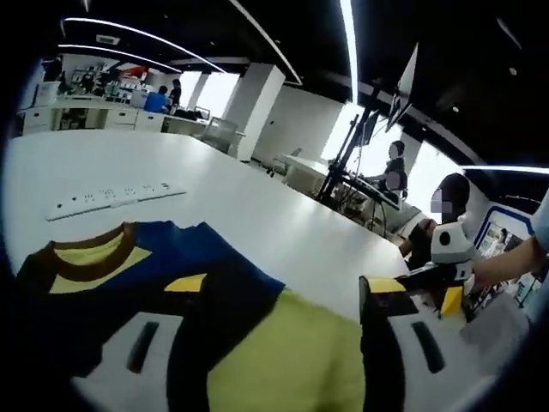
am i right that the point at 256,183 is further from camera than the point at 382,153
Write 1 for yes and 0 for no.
0

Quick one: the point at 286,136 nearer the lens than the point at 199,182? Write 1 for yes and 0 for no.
0

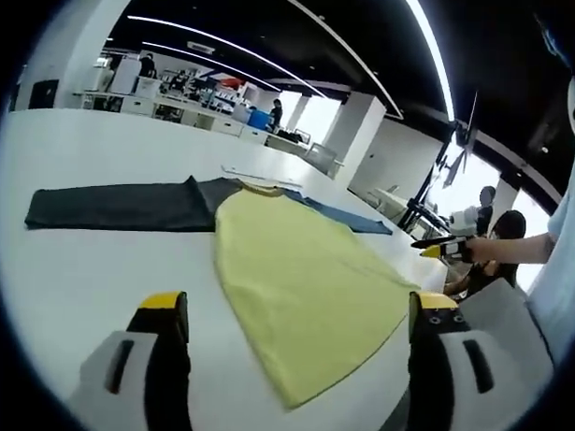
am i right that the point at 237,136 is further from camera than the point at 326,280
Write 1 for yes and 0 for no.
1

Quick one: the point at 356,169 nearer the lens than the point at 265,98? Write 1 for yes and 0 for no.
1

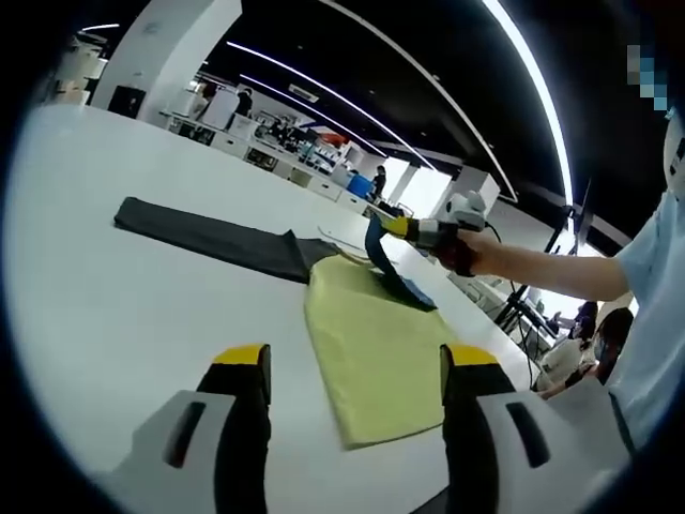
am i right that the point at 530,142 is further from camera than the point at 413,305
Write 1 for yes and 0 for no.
1

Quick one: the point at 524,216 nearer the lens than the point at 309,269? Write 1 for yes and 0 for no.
0

